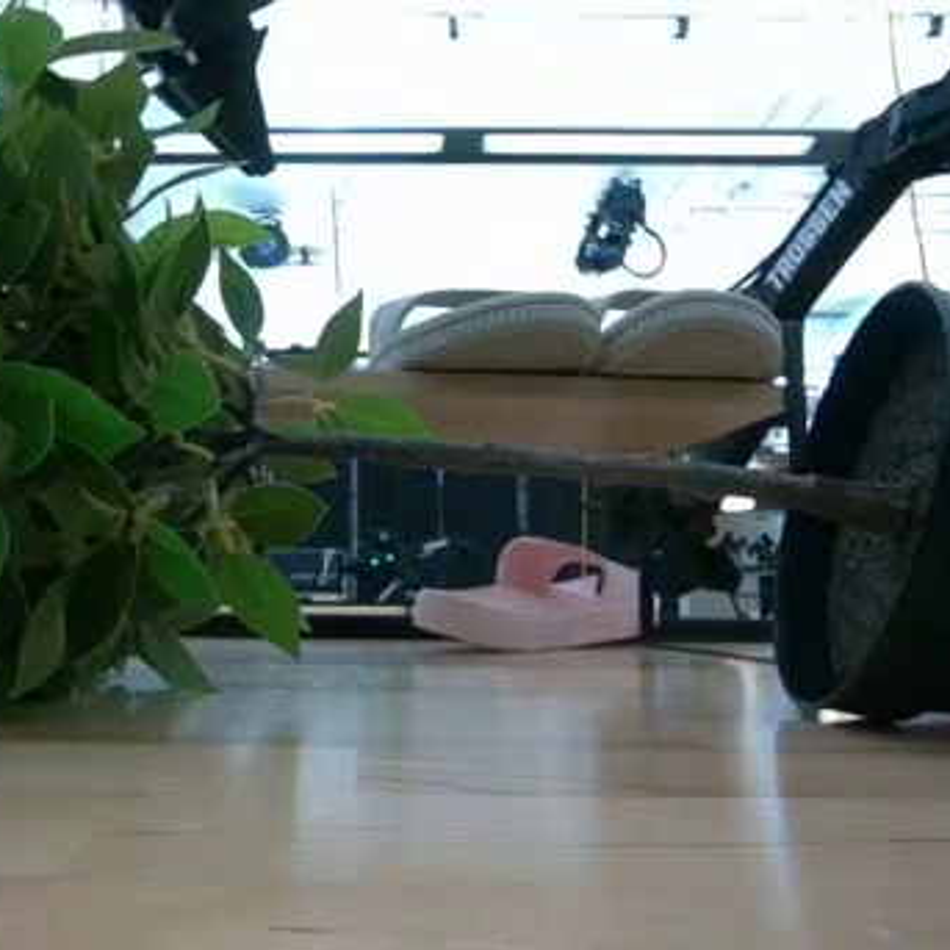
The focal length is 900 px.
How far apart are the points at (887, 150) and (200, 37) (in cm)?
47.6
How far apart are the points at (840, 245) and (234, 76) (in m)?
0.466
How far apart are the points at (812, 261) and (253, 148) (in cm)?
43.6
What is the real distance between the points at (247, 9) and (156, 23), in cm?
4.6
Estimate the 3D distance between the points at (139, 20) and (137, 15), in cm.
0.3
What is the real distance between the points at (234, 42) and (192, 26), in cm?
5.2
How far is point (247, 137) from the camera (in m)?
0.515
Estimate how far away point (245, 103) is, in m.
0.506
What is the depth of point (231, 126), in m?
0.508
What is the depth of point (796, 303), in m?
0.714
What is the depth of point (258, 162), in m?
0.526
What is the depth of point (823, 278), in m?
0.699
